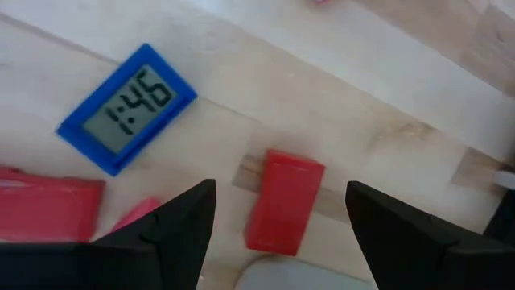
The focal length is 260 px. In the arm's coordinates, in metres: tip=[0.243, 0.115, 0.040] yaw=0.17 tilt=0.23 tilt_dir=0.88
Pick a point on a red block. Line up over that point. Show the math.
Red block: at (284, 200)
Spot straight below the gripper: (263, 163)
Gap right in the image ≈ 0.012 m
Gap up in the image ≈ -0.021 m
Image right, in the arm's axes = (cos(yaw), sin(yaw)) = (cos(0.17), sin(0.17)) = (0.986, 0.169)
Image up, in the arm's axes = (-sin(yaw), cos(yaw)) = (-0.169, 0.986)
Move = gap right × image right + gap up × image up = 0.012 × (0.986, 0.169) + (-0.021) × (-0.169, 0.986) = (0.015, -0.019) m
Goal = tip + move = (0.243, 0.115) + (0.015, -0.019) = (0.258, 0.096) m
Length of the move = √(0.015² + (-0.019)²) = 0.024 m
Lined up before moving (within 0.02 m)? 0.024 ≥ 0.02, so no
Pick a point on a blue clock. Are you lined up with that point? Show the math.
Blue clock: at (126, 108)
Spot straight below the gripper: (263, 163)
Gap right in the image ≈ -0.070 m
Gap up in the image ≈ 0.031 m
Image right, in the arm's axes = (cos(yaw), sin(yaw)) = (cos(0.17), sin(0.17)) = (0.986, 0.169)
Image up, in the arm's axes = (-sin(yaw), cos(yaw)) = (-0.169, 0.986)
Move = gap right × image right + gap up × image up = -0.070 × (0.986, 0.169) + 0.031 × (-0.169, 0.986) = (-0.074, 0.019) m
Goal = tip + move = (0.243, 0.115) + (-0.074, 0.019) = (0.169, 0.134) m
Length of the move = √((-0.074)² + 0.019²) = 0.076 m
Lined up (within 0.02 m)? 0.076 ≥ 0.02, so no
